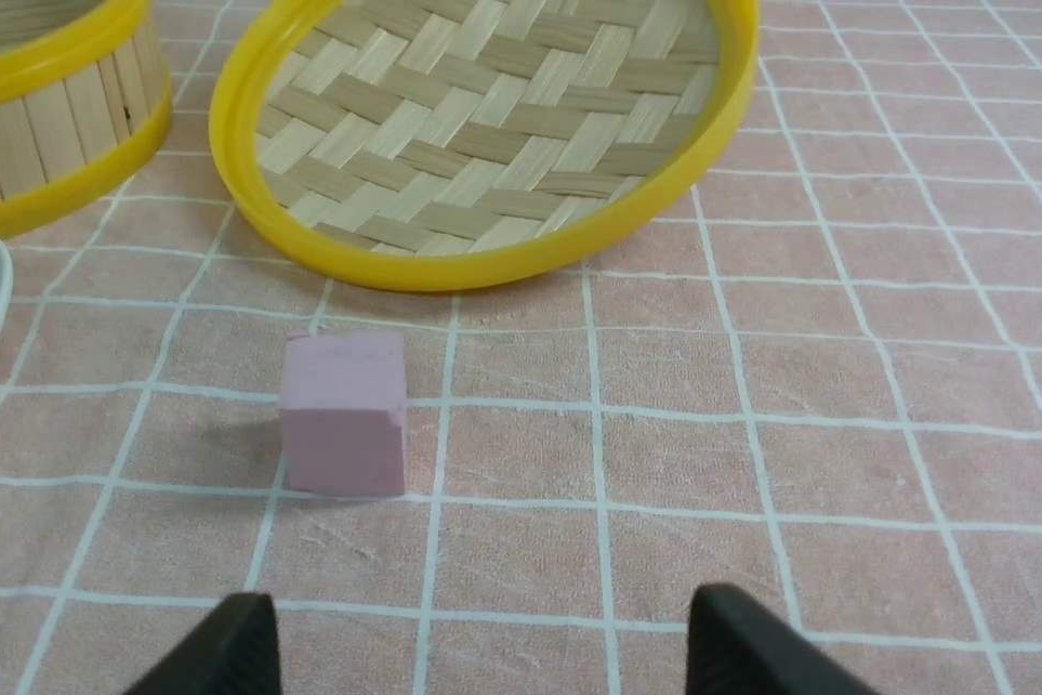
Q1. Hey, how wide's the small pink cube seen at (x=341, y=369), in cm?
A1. 3.4 cm

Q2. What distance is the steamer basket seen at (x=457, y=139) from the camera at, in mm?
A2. 414 mm

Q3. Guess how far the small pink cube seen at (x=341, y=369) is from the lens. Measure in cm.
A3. 27.6 cm

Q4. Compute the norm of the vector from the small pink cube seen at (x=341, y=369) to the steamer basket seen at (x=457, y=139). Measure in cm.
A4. 17.5 cm

